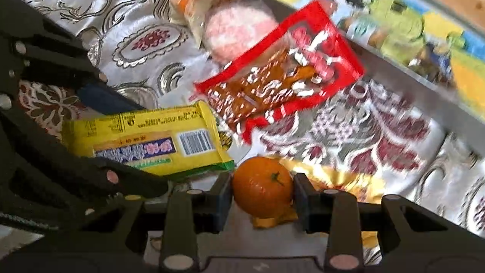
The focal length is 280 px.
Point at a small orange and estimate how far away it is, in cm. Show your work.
Location: (262, 183)
Edge pixels: (262, 157), (262, 218)
Apparent size = 218 − 157 = 61 px
Real size ≈ 3.3 cm
Distance = focal length × real size / apparent size = 280 × 3.3 / 61 = 15.1 cm
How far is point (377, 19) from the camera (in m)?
0.354
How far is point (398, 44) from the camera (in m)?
0.317
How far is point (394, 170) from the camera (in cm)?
21.4
